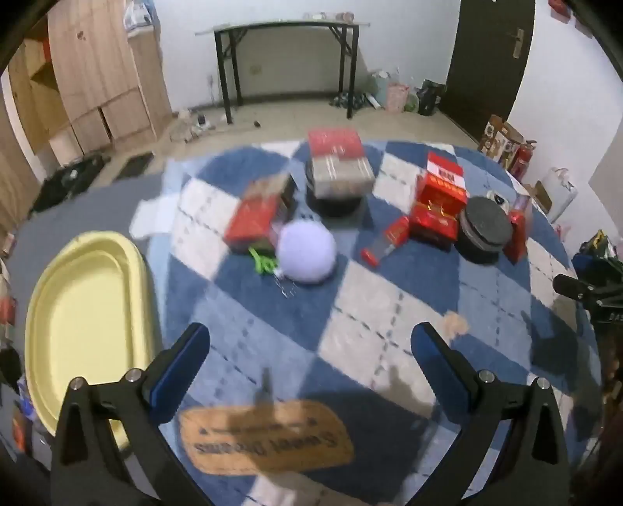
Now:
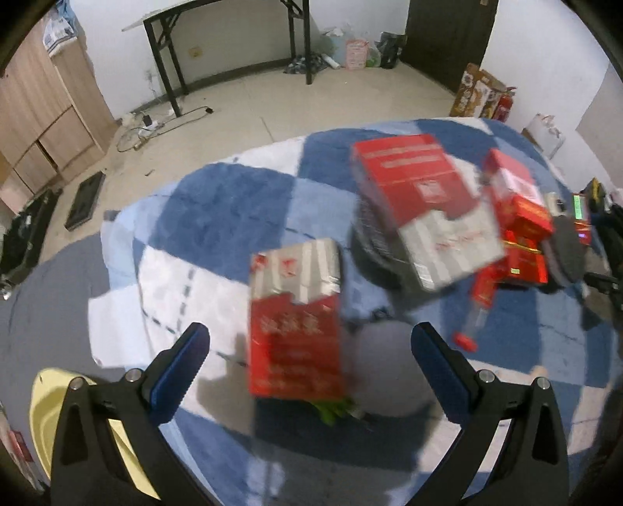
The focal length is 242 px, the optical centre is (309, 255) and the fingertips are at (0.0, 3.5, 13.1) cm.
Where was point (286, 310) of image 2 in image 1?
[257, 201]
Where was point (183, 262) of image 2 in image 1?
[212, 187]
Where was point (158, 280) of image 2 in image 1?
[193, 193]
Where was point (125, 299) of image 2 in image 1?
[168, 201]
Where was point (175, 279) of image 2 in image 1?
[203, 194]
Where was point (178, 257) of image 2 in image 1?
[209, 184]
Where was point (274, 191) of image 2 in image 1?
[275, 162]
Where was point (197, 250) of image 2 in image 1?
[222, 182]
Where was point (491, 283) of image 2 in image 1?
[402, 228]
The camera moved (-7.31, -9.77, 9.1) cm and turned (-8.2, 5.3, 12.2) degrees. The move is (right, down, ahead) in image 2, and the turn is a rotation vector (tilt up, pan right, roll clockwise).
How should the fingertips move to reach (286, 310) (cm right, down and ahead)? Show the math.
Same point in image 1: (257, 201)
Lens distortion: small
Without the rotation = (257, 201) rotated by (8.2, -5.3, -12.2) degrees = (216, 177)
Shift in y = 177 - 310 = -133 px
Pixels from centre = 177 - 255 = -78 px
Depth = (focal length × move down - pixels from centre × move ahead) / shift = (242 × (-9.77) - (-78) × 9.1) / (-133) = (-2364.34 - (-709.8)) / (-133) = -1654.54 / (-133) = 12.4 cm
Right of the camera = (x - centre x) × depth / focal length = (286 - 309) × 12.4 / 242 = -1.2 cm
Down from the camera = (y - centre y) × depth / focal length = (310 - 255) × 12.4 / 242 = 2.8 cm
Offset = (right, down, depth) - fingertips = (-1.2, 2.8, 12.4) - (0.0, 3.5, 13.1) = (-1.2, -0.7, -0.7) cm
If I closed now, would that point be between the fingertips? yes
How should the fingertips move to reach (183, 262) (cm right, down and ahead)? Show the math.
Same point in image 1: (212, 187)
Lens distortion: too large to triangulate
Estimated depth ≈ 15.8 cm
Right of the camera ≈ -9.1 cm
Down from the camera ≈ 0.5 cm
Offset = (right, down, depth) - fingertips = (-9.1, 0.5, 15.8) - (0.0, 3.5, 13.1) = (-9.1, -3.0, 2.7) cm
If I closed now, would that point be between the fingertips? no
